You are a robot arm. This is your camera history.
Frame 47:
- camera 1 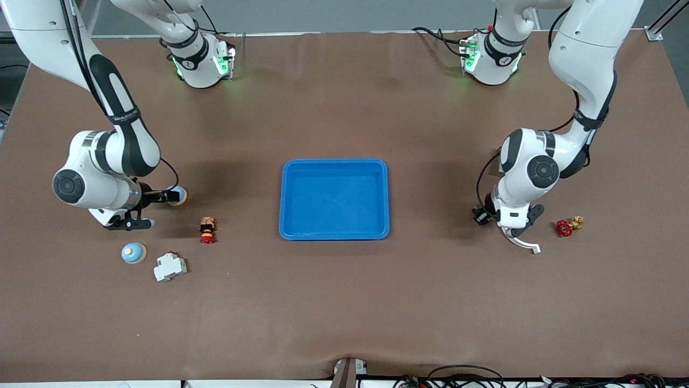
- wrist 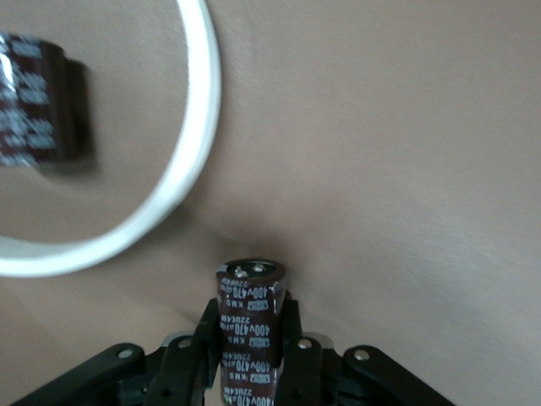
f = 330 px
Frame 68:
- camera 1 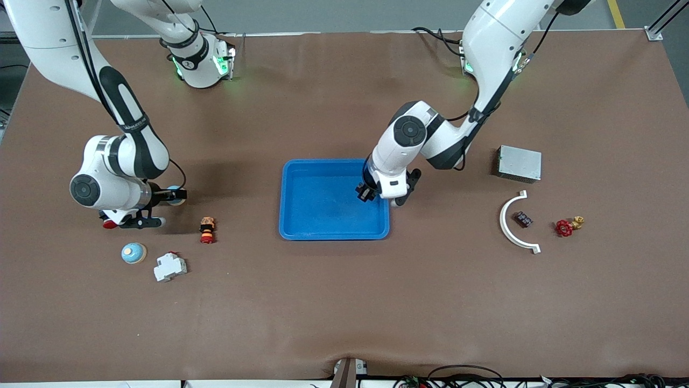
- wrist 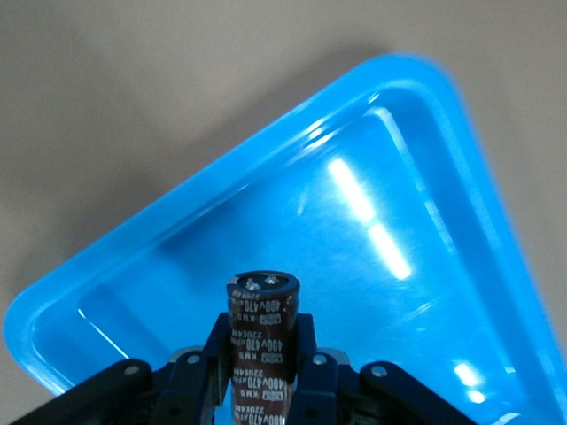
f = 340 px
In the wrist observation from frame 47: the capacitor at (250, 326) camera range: 13 cm
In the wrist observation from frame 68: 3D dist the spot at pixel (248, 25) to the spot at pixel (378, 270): 16 cm
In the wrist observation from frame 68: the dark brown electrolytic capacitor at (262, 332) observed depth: 13 cm
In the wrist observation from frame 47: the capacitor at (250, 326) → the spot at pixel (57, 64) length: 13 cm
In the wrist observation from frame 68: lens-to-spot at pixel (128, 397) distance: 10 cm
